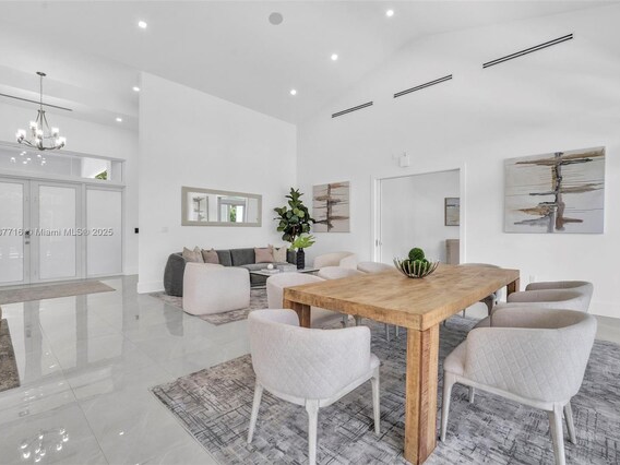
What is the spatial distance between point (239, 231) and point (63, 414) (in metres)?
4.94

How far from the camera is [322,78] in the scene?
5.95 m

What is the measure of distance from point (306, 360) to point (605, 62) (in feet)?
16.8

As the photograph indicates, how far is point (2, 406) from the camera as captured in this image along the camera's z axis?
6.38 feet

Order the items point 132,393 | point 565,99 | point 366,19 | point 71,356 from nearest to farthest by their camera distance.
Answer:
1. point 132,393
2. point 71,356
3. point 565,99
4. point 366,19

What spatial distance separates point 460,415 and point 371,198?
4644 mm

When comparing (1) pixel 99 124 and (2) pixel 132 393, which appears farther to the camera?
(1) pixel 99 124

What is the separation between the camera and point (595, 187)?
3.65 m

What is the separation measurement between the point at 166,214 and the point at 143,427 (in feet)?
14.5

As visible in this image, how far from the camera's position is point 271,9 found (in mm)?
4323

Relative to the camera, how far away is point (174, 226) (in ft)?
18.5

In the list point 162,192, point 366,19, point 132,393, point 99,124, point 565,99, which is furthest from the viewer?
point 99,124

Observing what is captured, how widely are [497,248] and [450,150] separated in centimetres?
175

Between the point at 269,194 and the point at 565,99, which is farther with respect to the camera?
the point at 269,194

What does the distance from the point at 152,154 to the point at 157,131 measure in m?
0.43

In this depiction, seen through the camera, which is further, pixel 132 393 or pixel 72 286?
pixel 72 286

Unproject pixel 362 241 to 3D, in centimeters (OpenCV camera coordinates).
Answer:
(112, 19, 620)

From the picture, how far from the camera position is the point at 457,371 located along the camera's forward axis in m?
1.46

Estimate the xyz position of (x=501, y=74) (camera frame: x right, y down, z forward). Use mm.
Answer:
(2873, -2360, 4366)

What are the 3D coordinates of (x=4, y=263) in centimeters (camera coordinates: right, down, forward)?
(-585, 60, 602)

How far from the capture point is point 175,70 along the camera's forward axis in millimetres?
5270

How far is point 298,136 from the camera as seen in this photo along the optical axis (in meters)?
7.56

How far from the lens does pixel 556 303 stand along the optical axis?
5.73ft
